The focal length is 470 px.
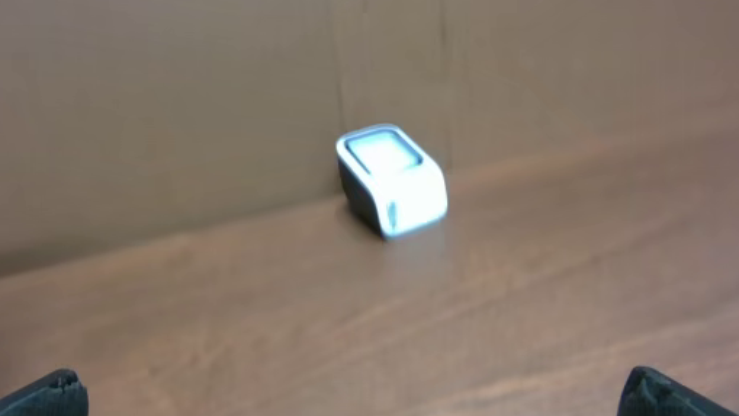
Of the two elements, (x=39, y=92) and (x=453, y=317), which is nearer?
(x=453, y=317)

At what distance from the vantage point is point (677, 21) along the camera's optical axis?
704 millimetres

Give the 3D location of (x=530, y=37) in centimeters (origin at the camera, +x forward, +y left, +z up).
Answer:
(65.0, -21.2, 22.5)

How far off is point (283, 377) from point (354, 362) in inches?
2.21

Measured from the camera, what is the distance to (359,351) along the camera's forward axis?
0.374m

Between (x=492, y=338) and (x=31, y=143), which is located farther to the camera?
(x=31, y=143)

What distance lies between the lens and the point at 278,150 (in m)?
0.612

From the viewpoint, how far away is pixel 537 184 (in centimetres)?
60.7

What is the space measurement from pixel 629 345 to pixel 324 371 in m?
0.225

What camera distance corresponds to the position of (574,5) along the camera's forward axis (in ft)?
2.132

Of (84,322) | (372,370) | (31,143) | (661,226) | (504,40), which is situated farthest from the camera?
(504,40)

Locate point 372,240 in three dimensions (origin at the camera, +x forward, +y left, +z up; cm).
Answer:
(52.7, -0.2, -3.7)

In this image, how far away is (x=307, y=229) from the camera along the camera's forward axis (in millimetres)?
570

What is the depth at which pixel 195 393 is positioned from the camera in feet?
1.142

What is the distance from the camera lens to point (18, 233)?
21.99 inches

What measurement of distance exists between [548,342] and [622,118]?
0.513 meters

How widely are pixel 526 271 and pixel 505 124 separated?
0.307 m

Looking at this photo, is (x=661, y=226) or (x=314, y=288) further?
(x=661, y=226)

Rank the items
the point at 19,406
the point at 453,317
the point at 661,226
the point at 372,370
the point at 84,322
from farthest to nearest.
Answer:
the point at 661,226 > the point at 84,322 > the point at 453,317 > the point at 372,370 > the point at 19,406

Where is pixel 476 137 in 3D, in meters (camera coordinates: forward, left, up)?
(0.687, -0.151, 0.099)

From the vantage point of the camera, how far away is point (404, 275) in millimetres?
459

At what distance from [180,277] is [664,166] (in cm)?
59.3

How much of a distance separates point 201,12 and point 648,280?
523 mm
